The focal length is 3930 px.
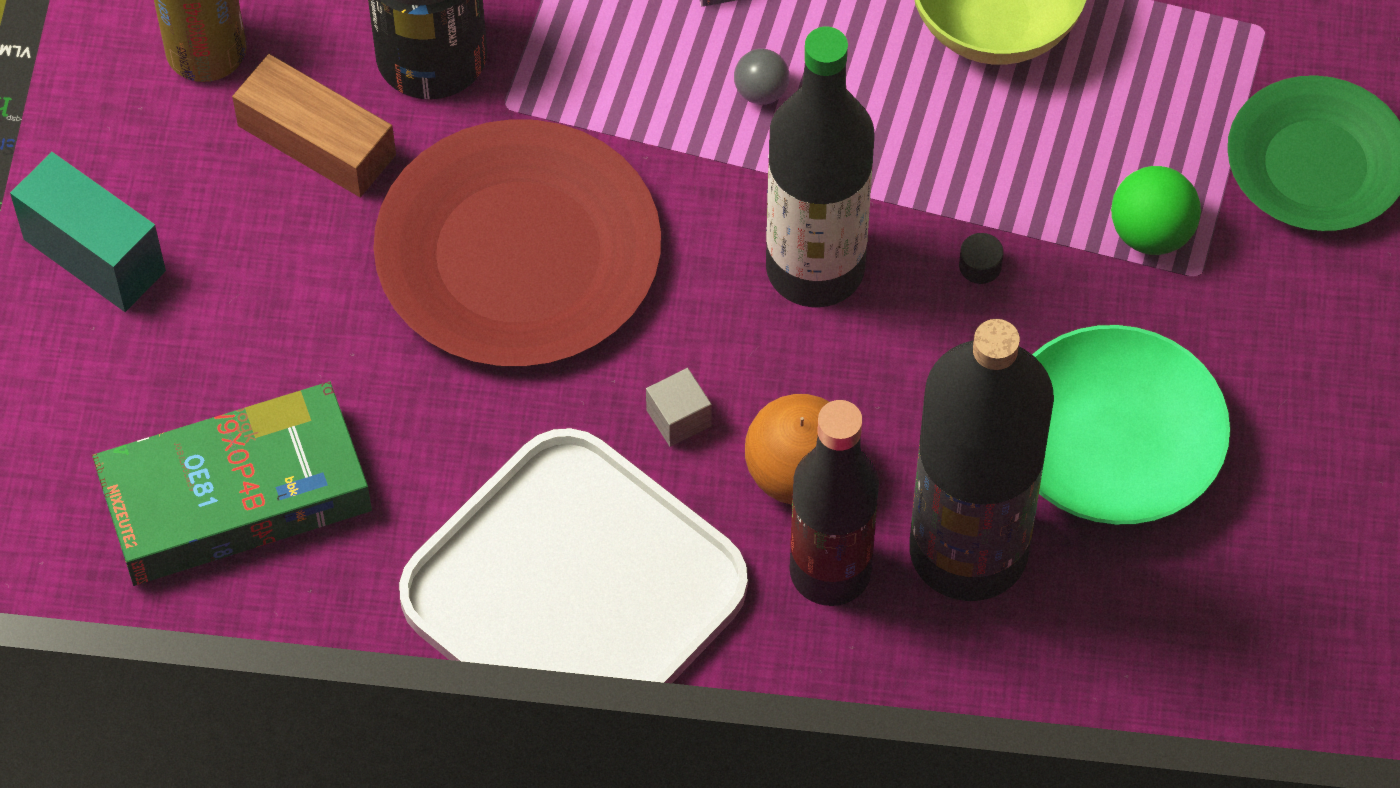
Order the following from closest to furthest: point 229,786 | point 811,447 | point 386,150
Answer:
point 229,786
point 811,447
point 386,150

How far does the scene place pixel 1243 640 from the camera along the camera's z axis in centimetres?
284.6

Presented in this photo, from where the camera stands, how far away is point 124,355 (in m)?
2.96

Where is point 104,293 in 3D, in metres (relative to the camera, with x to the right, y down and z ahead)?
(-0.451, -0.076, 2.976)

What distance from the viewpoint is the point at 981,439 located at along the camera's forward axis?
265.2 cm

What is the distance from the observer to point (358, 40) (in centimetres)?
309.5

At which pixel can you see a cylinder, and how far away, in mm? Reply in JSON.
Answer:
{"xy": [981, 258], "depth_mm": 2973}

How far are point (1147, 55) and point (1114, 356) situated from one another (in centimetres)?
28.3

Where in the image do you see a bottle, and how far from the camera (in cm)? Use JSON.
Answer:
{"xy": [819, 181], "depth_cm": 282.0}

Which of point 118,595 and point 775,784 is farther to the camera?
point 118,595

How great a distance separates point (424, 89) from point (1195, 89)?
60.1 centimetres

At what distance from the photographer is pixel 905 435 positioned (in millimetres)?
2927

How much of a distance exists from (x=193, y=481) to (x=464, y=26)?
415mm

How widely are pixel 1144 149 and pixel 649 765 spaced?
0.97 metres

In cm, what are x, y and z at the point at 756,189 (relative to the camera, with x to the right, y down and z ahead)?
(4.4, -15.8, 302.9)

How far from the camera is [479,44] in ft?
9.98

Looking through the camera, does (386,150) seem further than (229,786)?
Yes

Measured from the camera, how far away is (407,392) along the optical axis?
9.660 ft

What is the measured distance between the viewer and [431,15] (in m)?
2.96
